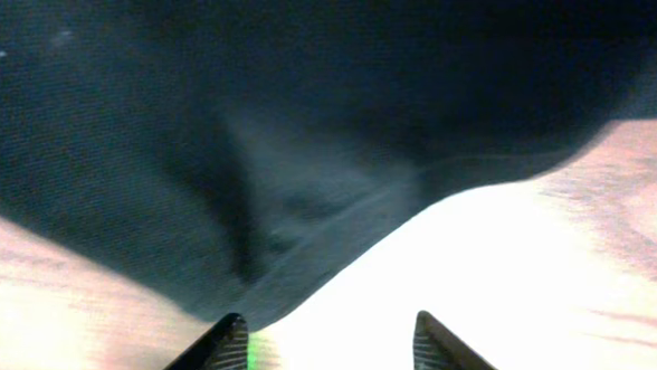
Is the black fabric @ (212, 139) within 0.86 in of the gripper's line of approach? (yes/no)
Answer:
No.
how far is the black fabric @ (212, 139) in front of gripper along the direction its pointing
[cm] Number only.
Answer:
1.8
